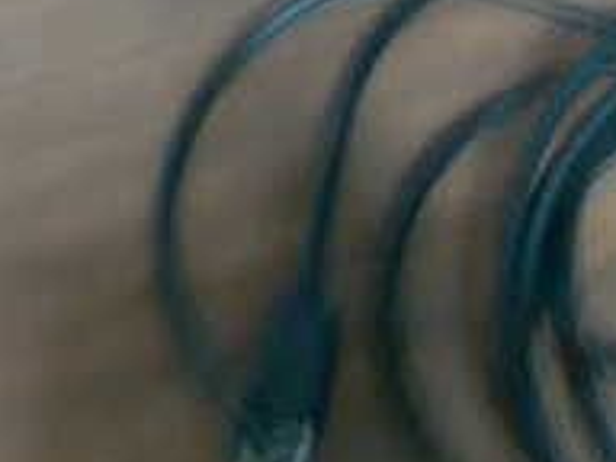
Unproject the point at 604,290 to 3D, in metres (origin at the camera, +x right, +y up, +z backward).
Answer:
(0.060, -0.012, -0.207)

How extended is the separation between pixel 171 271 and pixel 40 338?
0.027 metres

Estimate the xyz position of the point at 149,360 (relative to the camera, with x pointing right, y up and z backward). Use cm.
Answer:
(-2.9, -2.5, -20.6)

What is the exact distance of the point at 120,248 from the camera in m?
0.215

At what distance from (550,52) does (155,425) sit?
0.114 metres

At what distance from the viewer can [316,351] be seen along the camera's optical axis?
20.3 cm

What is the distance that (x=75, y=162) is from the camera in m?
0.222

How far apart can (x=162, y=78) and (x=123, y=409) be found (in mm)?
70

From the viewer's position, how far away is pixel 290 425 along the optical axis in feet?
0.648

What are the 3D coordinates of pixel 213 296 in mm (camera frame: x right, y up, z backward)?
(-17, -13, -210)

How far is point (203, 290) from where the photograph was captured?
21.1 cm

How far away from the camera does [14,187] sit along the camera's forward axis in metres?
0.221

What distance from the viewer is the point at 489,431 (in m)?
0.197

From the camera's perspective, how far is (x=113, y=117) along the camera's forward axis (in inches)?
8.88

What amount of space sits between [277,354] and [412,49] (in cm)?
7.3

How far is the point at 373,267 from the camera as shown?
8.29 inches

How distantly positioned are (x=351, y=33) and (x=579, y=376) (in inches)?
3.49
